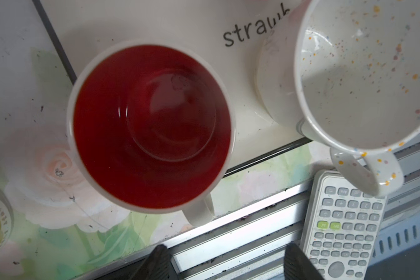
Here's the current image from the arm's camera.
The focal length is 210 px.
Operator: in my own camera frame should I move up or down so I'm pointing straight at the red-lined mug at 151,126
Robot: up
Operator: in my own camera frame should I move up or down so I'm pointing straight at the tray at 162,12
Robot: up
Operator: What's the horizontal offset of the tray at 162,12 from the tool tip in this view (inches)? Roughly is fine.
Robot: 2 inches left
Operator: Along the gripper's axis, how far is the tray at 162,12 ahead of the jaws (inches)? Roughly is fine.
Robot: ~5 inches
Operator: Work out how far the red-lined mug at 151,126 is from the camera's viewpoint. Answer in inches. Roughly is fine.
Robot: ~7 inches
